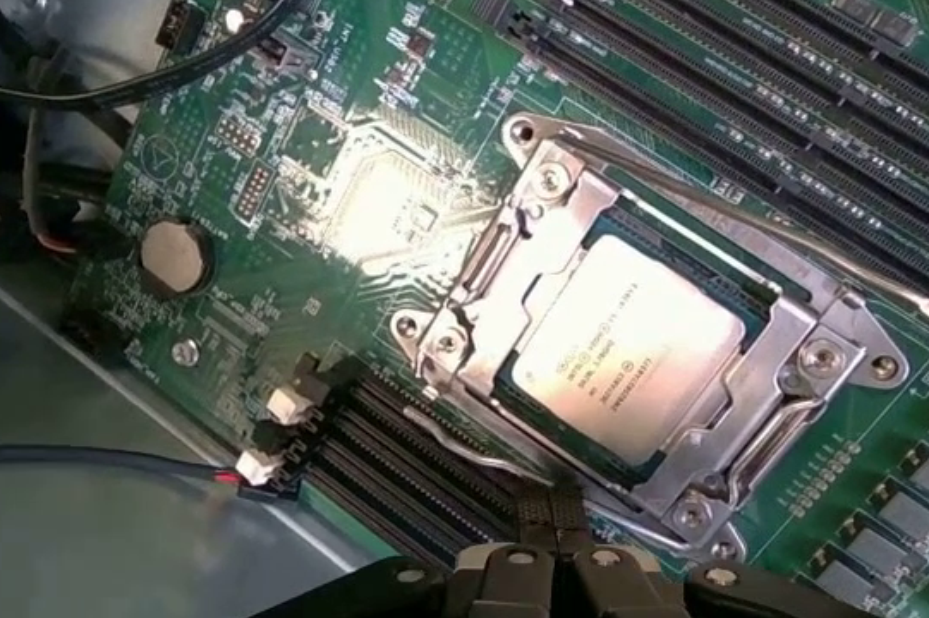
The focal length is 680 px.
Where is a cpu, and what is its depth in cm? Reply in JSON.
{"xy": [631, 349], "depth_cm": 14.7}
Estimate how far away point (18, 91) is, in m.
0.146
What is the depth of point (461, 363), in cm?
16.2
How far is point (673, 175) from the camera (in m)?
0.144
